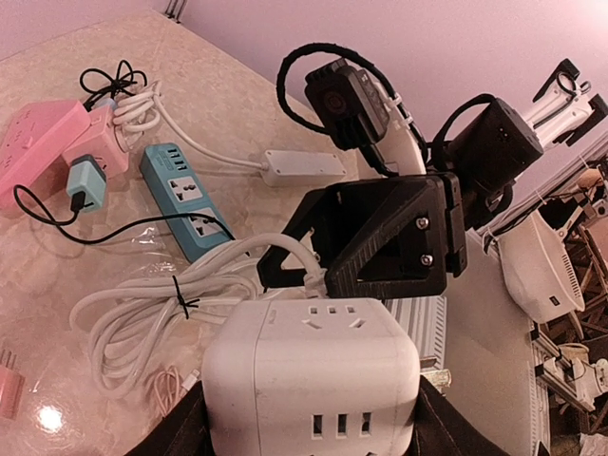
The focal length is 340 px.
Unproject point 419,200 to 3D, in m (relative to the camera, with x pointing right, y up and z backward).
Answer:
(0.059, 0.014, -0.164)

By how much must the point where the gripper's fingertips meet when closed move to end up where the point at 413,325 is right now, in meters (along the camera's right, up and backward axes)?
(0.172, -0.103, -0.405)

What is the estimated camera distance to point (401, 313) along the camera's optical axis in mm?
502

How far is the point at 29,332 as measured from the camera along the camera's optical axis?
222 millimetres

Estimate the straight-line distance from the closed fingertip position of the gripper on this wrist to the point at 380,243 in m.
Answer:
0.083

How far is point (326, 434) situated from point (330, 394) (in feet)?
0.040

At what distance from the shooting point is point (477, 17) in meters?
0.533

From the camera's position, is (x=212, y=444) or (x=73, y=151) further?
(x=73, y=151)

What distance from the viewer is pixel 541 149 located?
0.674 ft

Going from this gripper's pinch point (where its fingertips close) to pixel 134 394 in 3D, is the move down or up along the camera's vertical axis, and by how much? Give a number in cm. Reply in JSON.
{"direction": "down", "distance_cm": 9.9}

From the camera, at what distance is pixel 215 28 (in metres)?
0.717

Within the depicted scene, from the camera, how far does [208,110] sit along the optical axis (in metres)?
0.524

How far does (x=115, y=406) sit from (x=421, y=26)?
79.4cm

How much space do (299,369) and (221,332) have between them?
2.5 centimetres

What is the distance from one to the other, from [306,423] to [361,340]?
25mm

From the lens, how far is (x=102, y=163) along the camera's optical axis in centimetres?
30.7

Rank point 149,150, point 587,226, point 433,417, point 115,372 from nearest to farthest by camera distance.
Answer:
1. point 433,417
2. point 115,372
3. point 149,150
4. point 587,226

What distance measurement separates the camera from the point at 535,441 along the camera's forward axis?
0.505m

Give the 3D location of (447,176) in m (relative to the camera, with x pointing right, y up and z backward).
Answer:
(0.082, 0.030, -0.179)

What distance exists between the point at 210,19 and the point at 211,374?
86.9 centimetres

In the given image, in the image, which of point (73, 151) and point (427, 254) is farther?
point (73, 151)

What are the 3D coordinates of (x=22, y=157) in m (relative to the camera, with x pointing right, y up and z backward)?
(-0.270, 0.068, -0.236)

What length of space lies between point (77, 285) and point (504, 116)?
1.291ft

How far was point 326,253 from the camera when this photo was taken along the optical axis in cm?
22.6

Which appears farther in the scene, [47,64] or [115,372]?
[47,64]

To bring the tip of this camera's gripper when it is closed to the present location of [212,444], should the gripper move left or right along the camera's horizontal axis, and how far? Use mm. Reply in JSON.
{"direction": "left", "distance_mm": 27}

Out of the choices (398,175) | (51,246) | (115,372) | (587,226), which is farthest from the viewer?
(587,226)
